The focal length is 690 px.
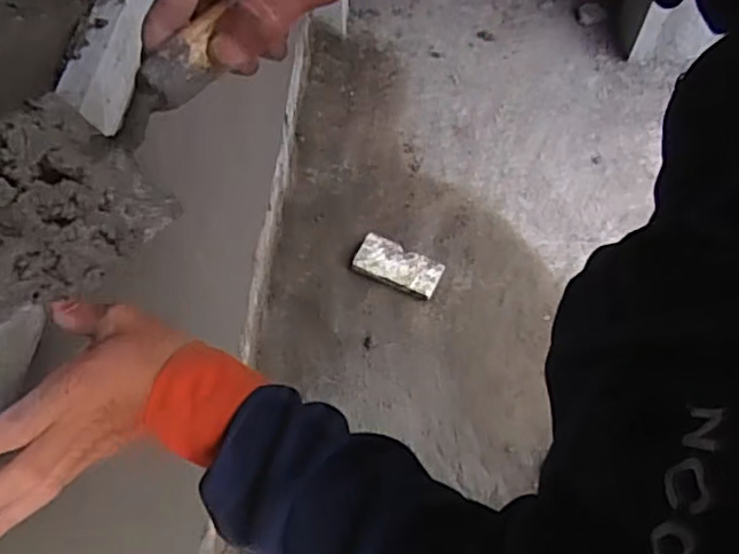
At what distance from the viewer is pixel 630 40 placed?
2.045 m

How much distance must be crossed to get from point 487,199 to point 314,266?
19.12 inches

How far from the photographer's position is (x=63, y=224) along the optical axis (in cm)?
29.7

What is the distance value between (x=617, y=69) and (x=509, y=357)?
100.1 cm

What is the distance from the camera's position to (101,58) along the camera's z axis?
0.527 m

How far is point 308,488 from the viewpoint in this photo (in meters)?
0.384

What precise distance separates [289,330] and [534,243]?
0.639 metres

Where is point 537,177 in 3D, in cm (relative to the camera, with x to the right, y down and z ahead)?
(44.1, -26.0, 181.7)

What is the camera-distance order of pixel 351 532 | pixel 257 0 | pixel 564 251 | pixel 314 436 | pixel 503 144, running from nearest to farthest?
pixel 257 0 < pixel 351 532 < pixel 314 436 < pixel 564 251 < pixel 503 144

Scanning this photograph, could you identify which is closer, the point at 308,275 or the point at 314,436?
the point at 314,436

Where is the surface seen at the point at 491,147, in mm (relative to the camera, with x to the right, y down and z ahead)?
(330, -352, 1874)

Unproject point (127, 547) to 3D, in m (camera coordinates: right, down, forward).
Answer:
(-0.338, 0.378, 0.966)

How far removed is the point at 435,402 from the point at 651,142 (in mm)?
954

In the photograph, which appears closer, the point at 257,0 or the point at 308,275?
the point at 257,0

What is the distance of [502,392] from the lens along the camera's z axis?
153.8cm

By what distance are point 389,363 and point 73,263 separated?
1276mm

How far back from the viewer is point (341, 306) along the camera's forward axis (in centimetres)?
157.7

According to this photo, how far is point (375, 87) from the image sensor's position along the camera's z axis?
6.480 ft

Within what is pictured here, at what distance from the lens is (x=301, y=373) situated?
151.3 cm

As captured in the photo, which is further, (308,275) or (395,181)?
(395,181)

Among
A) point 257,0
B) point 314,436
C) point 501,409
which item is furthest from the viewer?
point 501,409

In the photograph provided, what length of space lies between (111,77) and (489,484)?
3.659ft

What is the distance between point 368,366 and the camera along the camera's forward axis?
1.538 m
